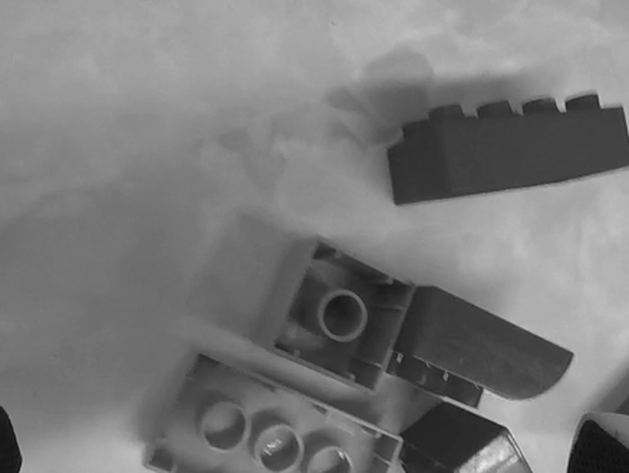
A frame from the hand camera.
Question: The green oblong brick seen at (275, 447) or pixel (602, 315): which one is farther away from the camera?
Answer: Pixel (602, 315)

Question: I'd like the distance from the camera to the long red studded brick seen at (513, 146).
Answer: 0.157 m

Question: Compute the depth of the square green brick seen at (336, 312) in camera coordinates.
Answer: 0.152 m

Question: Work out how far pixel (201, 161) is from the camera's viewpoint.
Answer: 0.161 m

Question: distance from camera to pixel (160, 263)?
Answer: 0.155 m

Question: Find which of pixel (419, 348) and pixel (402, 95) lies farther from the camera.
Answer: Pixel (402, 95)

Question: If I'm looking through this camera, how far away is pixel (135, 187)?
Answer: 0.155 m

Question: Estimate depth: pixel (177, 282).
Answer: 0.156 m

